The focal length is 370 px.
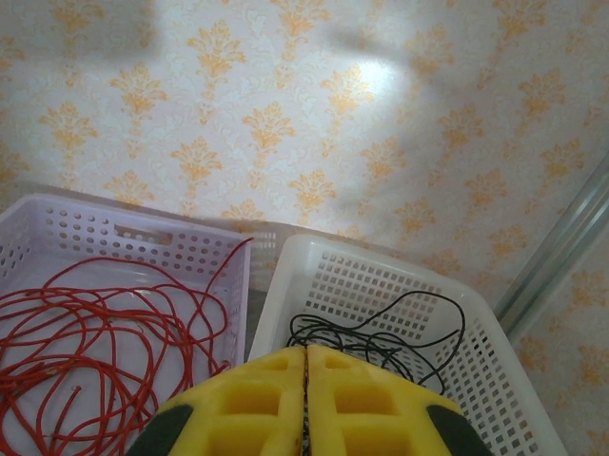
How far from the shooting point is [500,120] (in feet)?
1.41

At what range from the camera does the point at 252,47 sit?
38.0 cm

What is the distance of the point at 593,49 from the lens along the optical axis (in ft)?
1.29

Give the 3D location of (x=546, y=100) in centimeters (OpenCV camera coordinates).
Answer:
(27.1, -14.2, 41.8)

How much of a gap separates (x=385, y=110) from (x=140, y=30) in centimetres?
26.8

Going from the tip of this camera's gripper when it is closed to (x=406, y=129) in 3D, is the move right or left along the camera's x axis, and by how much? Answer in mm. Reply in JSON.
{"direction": "right", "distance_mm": 114}

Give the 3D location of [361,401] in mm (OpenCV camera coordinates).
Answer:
(10, 34, 71)

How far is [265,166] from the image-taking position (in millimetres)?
446

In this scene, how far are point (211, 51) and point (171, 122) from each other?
0.09 meters

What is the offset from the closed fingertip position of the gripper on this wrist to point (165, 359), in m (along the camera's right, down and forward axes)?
(-0.145, 0.101, 0.281)

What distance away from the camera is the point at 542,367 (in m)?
0.51

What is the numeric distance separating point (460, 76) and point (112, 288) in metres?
0.45

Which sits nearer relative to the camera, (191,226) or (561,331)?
(191,226)

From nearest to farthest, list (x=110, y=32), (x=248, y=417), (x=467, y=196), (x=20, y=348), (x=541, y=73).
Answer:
(x=248, y=417), (x=20, y=348), (x=110, y=32), (x=541, y=73), (x=467, y=196)

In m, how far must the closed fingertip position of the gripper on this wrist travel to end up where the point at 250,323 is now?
0.37

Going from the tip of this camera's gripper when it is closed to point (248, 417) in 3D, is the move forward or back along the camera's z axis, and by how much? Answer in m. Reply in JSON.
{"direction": "back", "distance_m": 0.033}

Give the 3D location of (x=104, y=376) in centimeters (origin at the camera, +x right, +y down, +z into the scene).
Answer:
(-18.4, 13.7, 33.2)

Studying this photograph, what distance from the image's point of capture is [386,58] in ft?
1.28

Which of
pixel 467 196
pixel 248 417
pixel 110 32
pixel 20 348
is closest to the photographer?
pixel 248 417

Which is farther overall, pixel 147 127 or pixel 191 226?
pixel 191 226

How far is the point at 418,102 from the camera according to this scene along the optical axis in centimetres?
41.5

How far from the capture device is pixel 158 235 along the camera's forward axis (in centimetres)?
45.3

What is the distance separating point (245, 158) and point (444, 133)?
235 millimetres

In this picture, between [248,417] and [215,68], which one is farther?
[215,68]

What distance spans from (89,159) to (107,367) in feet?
0.77

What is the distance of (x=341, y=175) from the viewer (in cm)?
45.6

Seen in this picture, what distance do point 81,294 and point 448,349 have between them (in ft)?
1.44
